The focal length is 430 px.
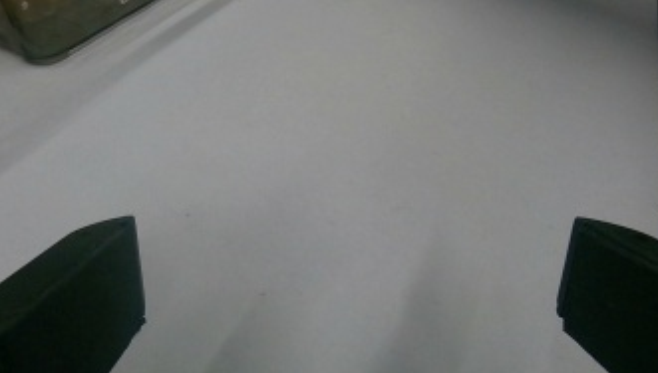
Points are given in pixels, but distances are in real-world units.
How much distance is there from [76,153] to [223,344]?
9.5cm

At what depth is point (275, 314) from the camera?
133 millimetres

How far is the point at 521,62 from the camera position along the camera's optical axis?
0.248 m

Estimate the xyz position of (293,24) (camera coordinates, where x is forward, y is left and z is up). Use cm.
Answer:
(23.9, 2.0, 8.9)

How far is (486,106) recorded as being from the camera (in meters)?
0.218

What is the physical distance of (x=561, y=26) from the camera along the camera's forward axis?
28.1cm

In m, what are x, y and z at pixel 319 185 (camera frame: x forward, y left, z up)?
(0.169, 0.004, 0.000)

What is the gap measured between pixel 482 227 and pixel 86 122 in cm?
16.3

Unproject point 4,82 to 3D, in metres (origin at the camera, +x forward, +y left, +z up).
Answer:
(0.179, 0.138, 0.045)

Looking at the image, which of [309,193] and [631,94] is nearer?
[309,193]

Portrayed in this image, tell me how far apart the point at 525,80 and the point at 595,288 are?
0.189 meters

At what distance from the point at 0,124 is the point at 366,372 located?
0.166 metres

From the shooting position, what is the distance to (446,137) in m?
0.198

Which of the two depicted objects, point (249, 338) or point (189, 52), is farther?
point (189, 52)

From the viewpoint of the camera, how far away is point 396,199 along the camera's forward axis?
6.72 inches

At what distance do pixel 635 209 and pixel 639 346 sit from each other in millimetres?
144

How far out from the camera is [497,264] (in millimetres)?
158

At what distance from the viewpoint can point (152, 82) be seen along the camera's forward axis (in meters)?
0.192

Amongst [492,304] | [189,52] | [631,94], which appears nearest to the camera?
[492,304]

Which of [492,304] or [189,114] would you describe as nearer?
[492,304]

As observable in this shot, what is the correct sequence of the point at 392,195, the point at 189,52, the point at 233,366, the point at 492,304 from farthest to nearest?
1. the point at 189,52
2. the point at 392,195
3. the point at 492,304
4. the point at 233,366

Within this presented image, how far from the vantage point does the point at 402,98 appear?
0.696 ft

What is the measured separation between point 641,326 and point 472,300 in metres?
0.081
